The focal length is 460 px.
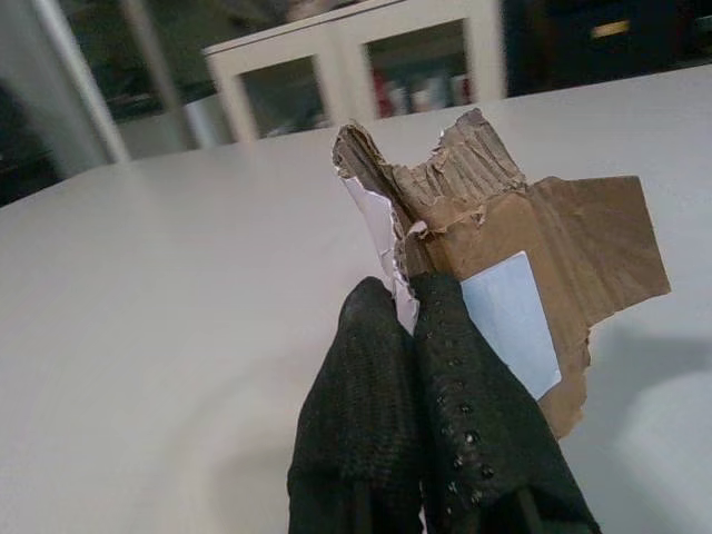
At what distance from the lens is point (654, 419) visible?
0.173m

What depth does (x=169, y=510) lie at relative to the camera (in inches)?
7.34

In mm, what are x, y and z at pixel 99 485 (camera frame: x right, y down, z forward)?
(-116, 97, 205)

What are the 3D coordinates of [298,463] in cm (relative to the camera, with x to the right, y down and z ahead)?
(-0.8, 2.6, 6.0)

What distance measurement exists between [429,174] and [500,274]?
0.109ft

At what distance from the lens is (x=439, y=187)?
0.407 feet

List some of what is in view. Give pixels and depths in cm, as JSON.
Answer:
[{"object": "torn cardboard scrap", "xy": [525, 246], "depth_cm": 12.6}]

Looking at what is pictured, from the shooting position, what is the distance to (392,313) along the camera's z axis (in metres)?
0.085

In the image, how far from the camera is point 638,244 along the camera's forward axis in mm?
135

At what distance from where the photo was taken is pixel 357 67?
103.2cm

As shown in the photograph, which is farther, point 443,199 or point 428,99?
point 428,99

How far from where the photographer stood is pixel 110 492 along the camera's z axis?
20.0 centimetres

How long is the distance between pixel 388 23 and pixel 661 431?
999 millimetres

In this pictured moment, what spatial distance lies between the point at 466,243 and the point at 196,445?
16.7cm

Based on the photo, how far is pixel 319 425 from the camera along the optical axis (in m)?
0.062

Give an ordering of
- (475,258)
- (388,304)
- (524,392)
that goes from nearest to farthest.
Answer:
1. (524,392)
2. (388,304)
3. (475,258)

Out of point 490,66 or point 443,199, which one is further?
point 490,66
